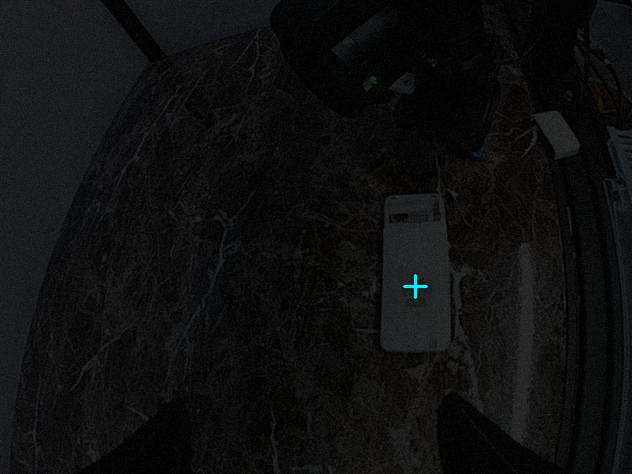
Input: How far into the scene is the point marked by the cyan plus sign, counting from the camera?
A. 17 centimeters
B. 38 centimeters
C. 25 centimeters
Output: C. 25 centimeters
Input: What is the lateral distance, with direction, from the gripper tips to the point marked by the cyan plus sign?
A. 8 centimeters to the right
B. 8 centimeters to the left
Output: A. 8 centimeters to the right
